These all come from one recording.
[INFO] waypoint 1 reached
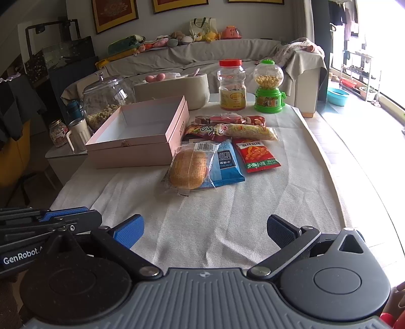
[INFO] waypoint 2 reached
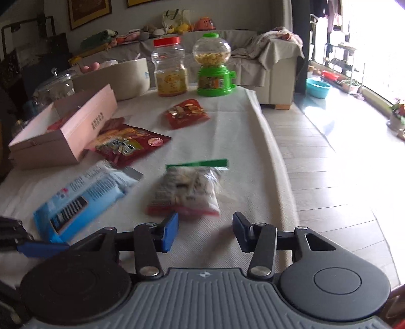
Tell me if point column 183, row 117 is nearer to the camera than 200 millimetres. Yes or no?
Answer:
No.
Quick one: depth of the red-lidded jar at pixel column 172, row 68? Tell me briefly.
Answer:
Close to 390 millimetres.
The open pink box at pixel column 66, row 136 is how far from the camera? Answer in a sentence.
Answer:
It's 225 millimetres away.
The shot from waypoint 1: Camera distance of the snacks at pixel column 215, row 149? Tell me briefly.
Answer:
310 millimetres, roughly.
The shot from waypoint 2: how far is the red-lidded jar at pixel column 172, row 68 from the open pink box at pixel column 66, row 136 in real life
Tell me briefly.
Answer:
283 millimetres or so.
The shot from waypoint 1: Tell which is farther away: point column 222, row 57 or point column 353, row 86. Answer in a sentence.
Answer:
Point column 353, row 86 is farther.
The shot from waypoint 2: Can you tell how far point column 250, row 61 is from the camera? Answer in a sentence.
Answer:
I'd estimate 1307 millimetres.
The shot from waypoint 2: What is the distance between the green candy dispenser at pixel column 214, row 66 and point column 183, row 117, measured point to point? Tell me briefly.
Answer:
Close to 166 millimetres.
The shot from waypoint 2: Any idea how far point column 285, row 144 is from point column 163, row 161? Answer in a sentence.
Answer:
The distance is about 1091 millimetres.
